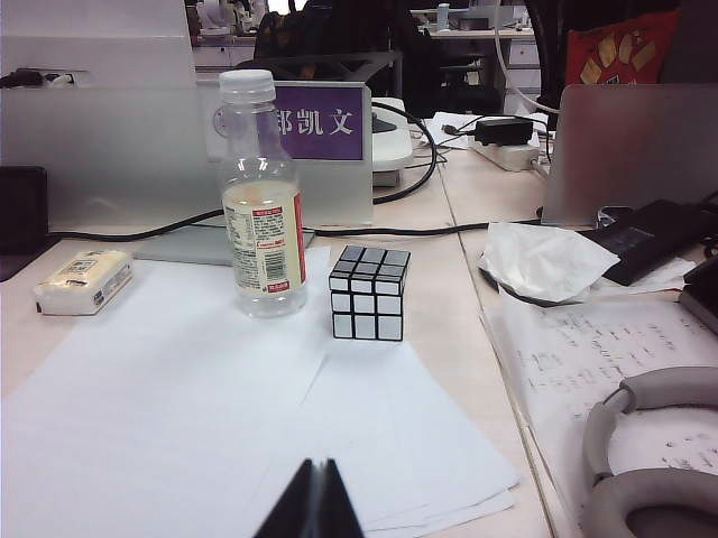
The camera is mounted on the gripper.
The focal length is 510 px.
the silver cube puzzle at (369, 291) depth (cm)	40.0
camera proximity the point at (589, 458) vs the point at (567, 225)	point at (589, 458)
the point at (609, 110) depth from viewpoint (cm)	56.2
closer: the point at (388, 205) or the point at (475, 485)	point at (475, 485)
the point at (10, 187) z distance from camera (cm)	59.9
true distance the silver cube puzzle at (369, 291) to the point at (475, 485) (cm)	16.1
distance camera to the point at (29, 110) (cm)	58.3
